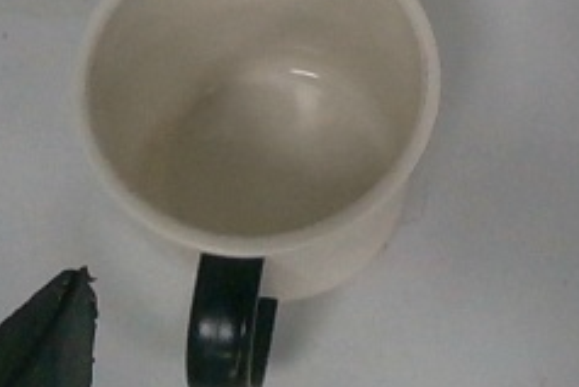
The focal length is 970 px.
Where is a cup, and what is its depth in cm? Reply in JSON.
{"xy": [261, 57], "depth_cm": 34.3}
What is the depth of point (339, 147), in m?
0.331
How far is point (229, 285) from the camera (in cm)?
23.9
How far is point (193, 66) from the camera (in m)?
0.317
